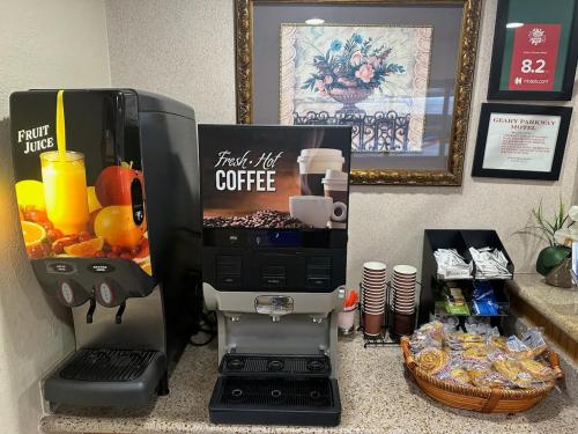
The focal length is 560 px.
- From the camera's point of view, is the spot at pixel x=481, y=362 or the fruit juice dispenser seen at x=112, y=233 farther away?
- the spot at pixel x=481, y=362
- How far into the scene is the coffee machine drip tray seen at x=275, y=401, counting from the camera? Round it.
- 129cm
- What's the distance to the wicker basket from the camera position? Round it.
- 131cm
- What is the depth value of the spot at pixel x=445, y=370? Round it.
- 137cm
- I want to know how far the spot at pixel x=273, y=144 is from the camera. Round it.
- 128cm
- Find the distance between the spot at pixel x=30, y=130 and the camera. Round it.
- 116cm
